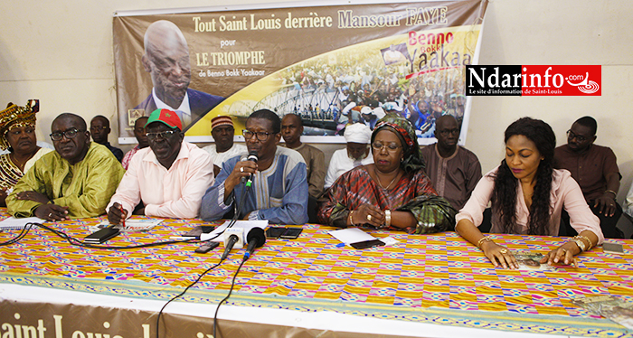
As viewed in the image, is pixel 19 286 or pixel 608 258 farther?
pixel 608 258

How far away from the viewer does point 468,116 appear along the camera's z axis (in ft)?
13.9

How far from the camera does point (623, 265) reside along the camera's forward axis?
171 centimetres

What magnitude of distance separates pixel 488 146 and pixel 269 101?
2727mm

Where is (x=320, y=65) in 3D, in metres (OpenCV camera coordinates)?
(0.05, -1.22, 4.50)

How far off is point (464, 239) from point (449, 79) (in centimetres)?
261

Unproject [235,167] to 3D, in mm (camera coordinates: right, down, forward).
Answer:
(-497, -8, 2348)

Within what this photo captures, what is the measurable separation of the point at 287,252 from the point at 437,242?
82 cm

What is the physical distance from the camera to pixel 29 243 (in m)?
2.09

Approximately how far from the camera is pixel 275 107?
466 centimetres

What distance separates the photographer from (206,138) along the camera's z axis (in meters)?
4.88

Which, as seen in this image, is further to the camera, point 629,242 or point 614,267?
point 629,242

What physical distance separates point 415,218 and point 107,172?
227 cm

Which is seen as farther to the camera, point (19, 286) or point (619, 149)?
point (619, 149)

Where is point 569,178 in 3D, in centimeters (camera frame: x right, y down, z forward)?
(152, 6, 230)

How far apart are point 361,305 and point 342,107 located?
3.45 m

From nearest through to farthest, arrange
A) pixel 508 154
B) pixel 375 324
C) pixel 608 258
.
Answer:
pixel 375 324
pixel 608 258
pixel 508 154

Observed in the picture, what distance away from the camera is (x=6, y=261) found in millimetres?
1793

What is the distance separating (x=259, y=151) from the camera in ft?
8.50

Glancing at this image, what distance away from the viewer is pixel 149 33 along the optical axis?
4.75 m

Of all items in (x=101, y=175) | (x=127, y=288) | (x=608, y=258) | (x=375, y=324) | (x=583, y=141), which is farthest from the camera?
(x=583, y=141)

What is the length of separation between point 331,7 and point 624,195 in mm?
4073

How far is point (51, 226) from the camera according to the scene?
8.01 feet
